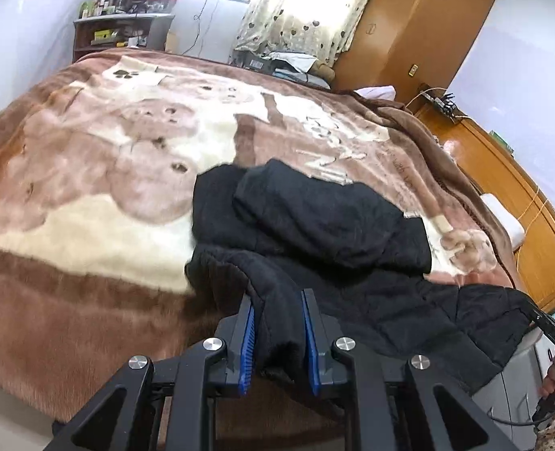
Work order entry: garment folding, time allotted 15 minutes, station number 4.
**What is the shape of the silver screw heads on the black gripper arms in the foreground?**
Round

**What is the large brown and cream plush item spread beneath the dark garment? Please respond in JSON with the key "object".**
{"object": "blanket"}

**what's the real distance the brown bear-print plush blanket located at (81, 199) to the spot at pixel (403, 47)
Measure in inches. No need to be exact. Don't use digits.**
Sixty-seven inches.

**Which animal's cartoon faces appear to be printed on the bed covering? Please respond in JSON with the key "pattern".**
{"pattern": "bear"}

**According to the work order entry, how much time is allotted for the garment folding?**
The time allotted for the garment folding is 15 minutes.

